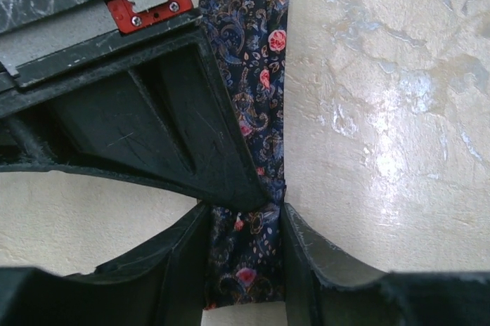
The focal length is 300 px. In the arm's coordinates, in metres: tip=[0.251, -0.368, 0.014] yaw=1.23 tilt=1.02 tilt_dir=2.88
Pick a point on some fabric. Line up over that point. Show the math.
Fabric: pixel (243, 11)
Where the gripper would land: (249, 208)
Gap right in the picture: about -0.002 m
Gap up in the picture: about 0.101 m
Picture right, in the arm's axes = (cos(yaw), sin(yaw)) = (cos(1.23), sin(1.23)) = (0.334, 0.942)
Picture up, in the arm's axes = (-sin(yaw), cos(yaw)) = (-0.942, 0.334)
Move = gap right * picture right + gap up * picture up = -0.002 * (0.334, 0.942) + 0.101 * (-0.942, 0.334) = (-0.096, 0.032) m
Target = tip + move = (0.251, -0.368) + (-0.096, 0.032) = (0.155, -0.336) m
Distance to move = sqrt((-0.096)^2 + 0.032^2) = 0.101 m
Lined up before moving (within 0.02 m)? 0.101 >= 0.02, so no
